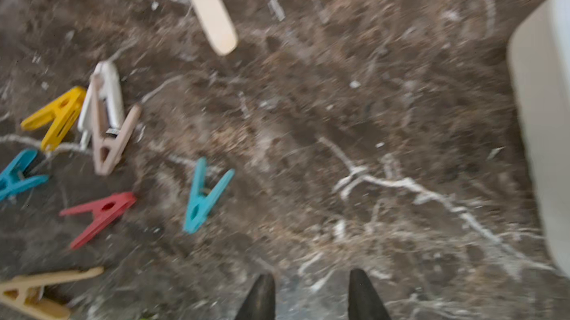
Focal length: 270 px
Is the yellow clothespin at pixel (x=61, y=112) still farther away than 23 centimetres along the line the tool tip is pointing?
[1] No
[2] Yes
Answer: [1] No
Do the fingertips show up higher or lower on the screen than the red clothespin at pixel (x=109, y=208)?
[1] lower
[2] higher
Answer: [1] lower
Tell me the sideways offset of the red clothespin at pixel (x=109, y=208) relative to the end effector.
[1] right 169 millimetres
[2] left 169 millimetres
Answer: [2] left 169 millimetres
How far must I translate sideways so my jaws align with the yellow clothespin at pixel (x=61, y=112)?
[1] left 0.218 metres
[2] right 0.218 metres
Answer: [1] left 0.218 metres
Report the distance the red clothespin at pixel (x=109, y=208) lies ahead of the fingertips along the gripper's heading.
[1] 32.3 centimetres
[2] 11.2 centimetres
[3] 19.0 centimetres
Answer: [2] 11.2 centimetres
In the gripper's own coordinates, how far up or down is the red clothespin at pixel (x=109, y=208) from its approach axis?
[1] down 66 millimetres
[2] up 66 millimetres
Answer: [1] down 66 millimetres
